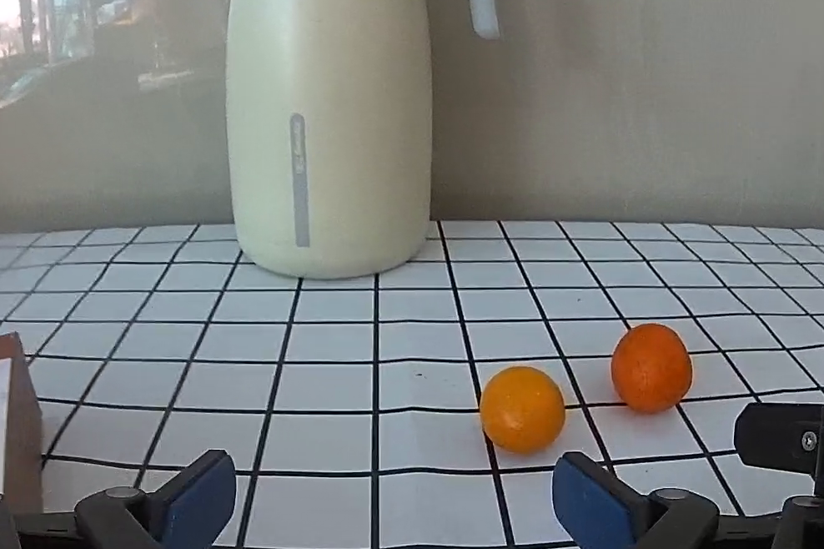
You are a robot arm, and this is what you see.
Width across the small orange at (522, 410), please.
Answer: 3.3 centimetres
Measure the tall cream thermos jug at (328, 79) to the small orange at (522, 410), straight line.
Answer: 20.8 centimetres
